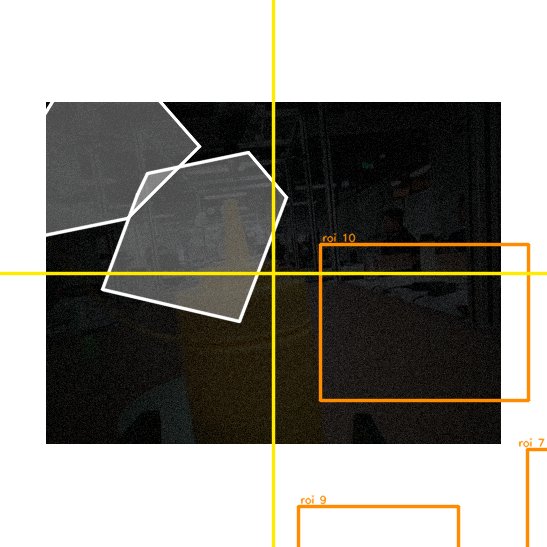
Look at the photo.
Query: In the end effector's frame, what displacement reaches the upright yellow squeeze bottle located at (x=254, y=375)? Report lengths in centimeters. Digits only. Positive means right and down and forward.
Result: (+0.0, -3.4, -3.2)
